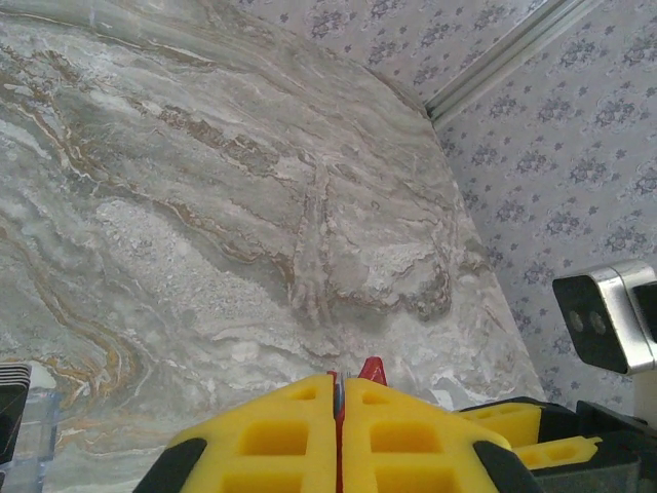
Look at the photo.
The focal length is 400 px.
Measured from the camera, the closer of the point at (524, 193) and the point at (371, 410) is the point at (371, 410).
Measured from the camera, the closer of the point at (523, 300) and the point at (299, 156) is the point at (299, 156).
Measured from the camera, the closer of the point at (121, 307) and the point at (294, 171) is the point at (121, 307).
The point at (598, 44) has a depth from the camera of 58.8 centimeters.
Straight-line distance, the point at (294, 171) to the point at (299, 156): 2.5 centimeters.
